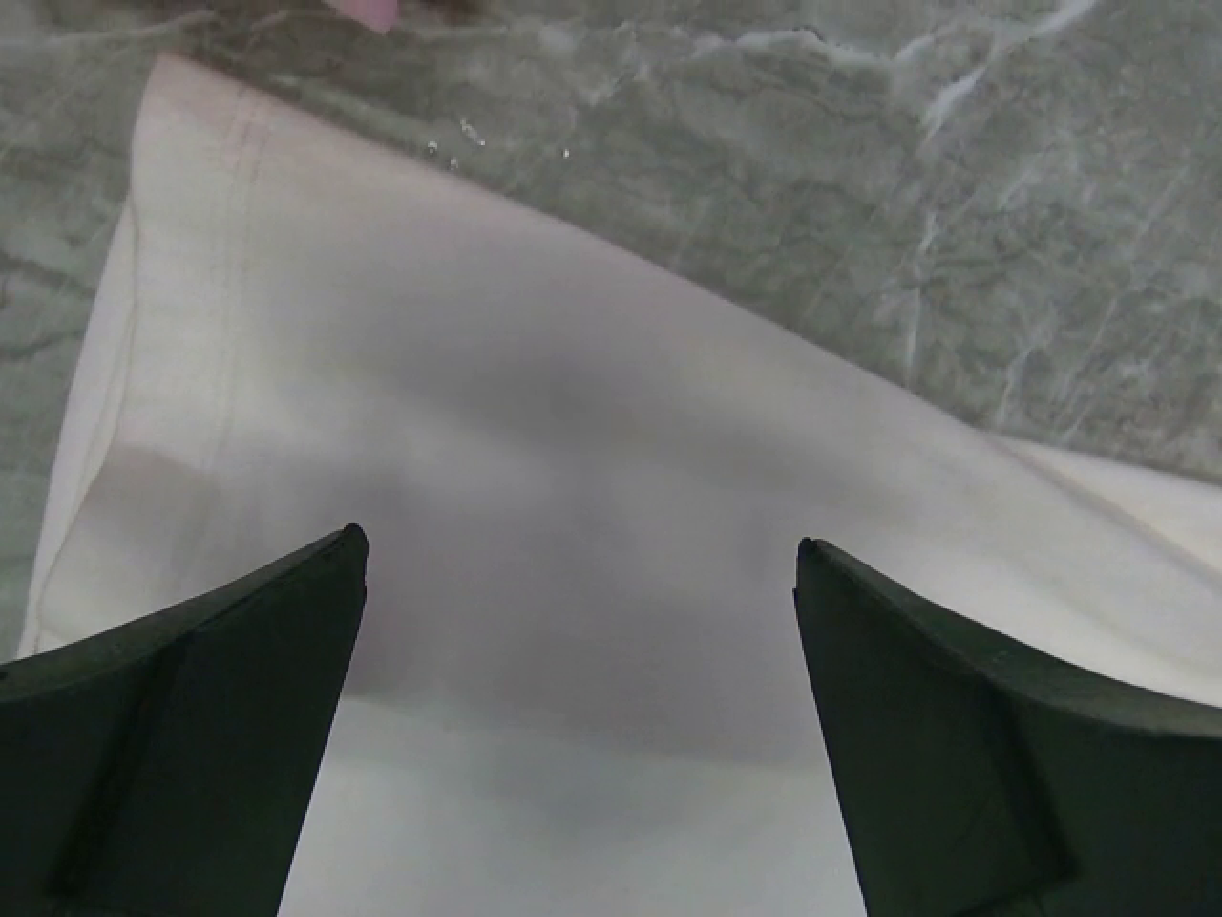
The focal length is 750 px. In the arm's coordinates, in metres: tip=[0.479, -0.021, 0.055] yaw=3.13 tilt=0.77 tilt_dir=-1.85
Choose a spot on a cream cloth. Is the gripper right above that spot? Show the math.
Cream cloth: at (583, 457)
Spot straight below the gripper: (547, 511)
Error right in the image ~ 0.009 m
Error up in the image ~ 0.013 m
Image right, in the arm's axes = (cos(yaw), sin(yaw)) = (cos(3.13), sin(3.13)) = (-1.000, 0.012)
Image up, in the arm's axes = (-sin(yaw), cos(yaw)) = (-0.012, -1.000)
Move = error right * image right + error up * image up = 0.009 * (-1.000, 0.012) + 0.013 * (-0.012, -1.000) = (-0.009, -0.013) m
New position = tip + move = (0.479, -0.021) + (-0.009, -0.013) = (0.470, -0.034) m
Distance to move = sqrt((-0.009)**2 + (-0.013)**2) = 0.016 m
Lined up (within 0.02 m)? 0.016 < 0.02, so yes
